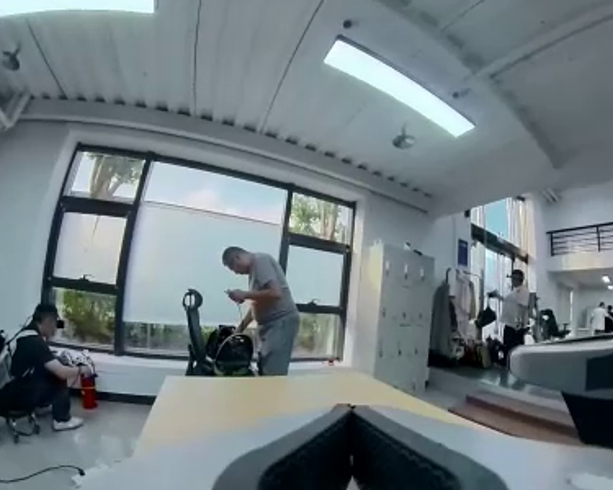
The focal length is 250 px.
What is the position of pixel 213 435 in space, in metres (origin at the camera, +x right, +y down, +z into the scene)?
(-0.273, 0.500, 0.539)

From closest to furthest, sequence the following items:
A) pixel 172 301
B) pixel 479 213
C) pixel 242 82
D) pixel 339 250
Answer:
pixel 242 82 → pixel 172 301 → pixel 339 250 → pixel 479 213

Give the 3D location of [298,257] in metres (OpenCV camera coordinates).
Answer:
(-0.101, 0.147, 3.019)

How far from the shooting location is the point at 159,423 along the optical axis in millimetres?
551

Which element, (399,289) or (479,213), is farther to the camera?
(479,213)

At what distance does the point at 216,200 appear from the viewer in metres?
2.832

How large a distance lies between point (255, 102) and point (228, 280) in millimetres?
1819

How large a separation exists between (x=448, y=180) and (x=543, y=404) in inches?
113.99

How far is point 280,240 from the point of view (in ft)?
9.746

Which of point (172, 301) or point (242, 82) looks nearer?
point (242, 82)

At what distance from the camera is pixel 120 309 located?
87.06 inches

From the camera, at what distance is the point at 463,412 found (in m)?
1.755

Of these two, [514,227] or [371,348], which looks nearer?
[371,348]

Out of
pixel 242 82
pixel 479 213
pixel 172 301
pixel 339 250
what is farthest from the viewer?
pixel 479 213

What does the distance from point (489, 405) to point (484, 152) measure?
2690mm

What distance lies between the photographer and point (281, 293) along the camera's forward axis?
190.8 cm

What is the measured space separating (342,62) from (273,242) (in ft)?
6.709

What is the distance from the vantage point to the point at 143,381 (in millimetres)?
1934

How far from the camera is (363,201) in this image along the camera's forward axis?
10.434 ft

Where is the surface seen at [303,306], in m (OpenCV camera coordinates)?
(-0.049, 0.739, 2.926)

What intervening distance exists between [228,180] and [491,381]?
3994 mm

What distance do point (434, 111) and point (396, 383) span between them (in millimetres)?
2631

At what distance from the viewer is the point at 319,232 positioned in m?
3.191
